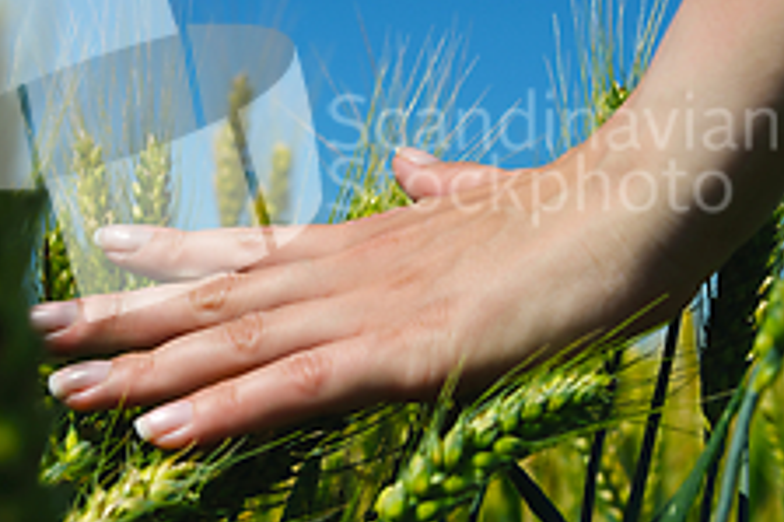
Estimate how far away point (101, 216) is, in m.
0.664
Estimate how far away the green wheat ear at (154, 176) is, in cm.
69.3
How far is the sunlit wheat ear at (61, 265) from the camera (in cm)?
63.2
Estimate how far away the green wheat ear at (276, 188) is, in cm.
87.5
